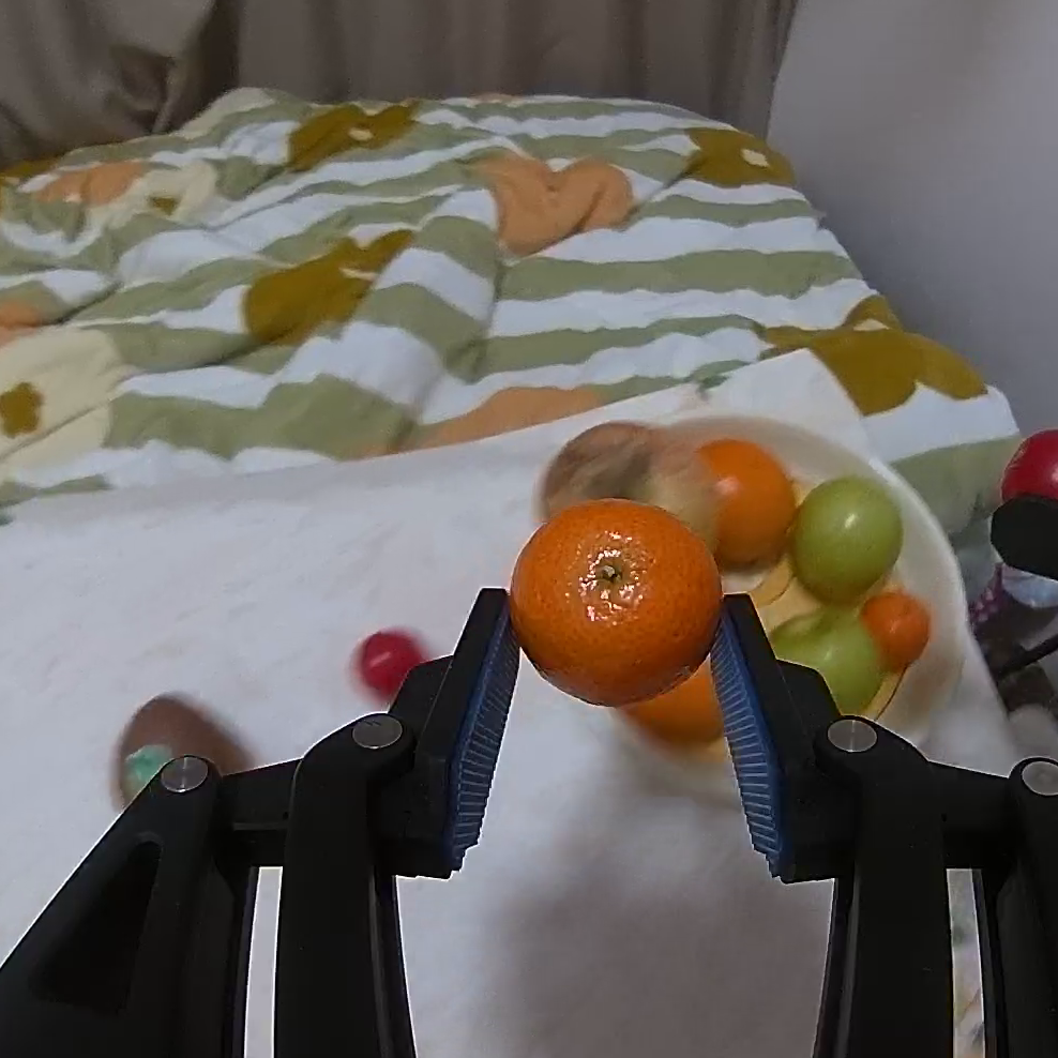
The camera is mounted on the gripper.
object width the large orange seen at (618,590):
3.4 centimetres
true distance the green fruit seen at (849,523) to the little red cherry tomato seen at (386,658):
20.7 centimetres
